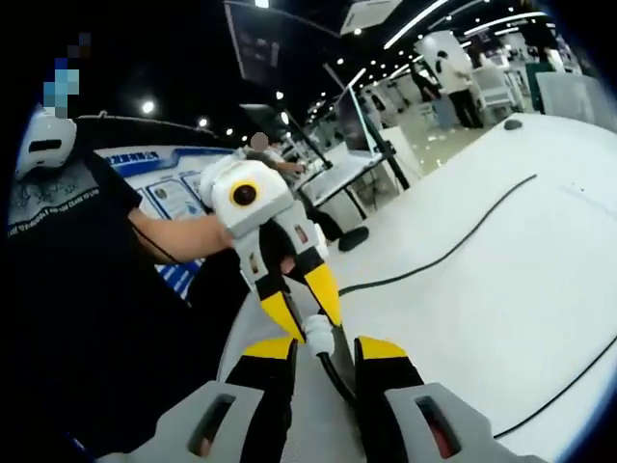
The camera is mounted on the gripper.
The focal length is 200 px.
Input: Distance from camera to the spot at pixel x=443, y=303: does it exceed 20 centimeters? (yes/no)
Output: yes
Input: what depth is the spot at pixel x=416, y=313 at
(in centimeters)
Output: It's about 28.6 centimeters away.
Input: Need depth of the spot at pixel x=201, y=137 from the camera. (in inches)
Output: 111.1 inches, roughly.
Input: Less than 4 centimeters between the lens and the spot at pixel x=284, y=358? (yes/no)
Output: no
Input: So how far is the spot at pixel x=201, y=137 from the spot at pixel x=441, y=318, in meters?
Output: Approximately 3.911 meters.
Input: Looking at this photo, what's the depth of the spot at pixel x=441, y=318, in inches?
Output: The camera is 9.8 inches from the spot at pixel x=441, y=318.
